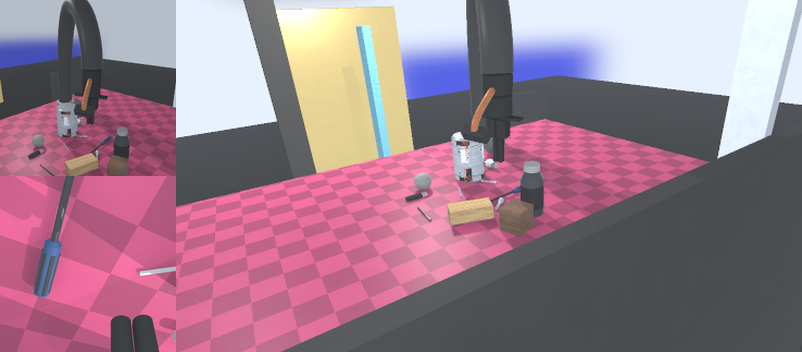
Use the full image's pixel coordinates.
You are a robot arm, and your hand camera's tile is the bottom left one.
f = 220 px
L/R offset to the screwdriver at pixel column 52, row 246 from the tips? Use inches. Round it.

2 inches to the left.

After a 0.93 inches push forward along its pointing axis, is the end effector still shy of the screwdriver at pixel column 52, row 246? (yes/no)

yes

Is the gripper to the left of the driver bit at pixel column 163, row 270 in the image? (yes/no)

yes

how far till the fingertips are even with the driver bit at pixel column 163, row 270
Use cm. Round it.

Roughly 6 centimeters ahead of the tips.

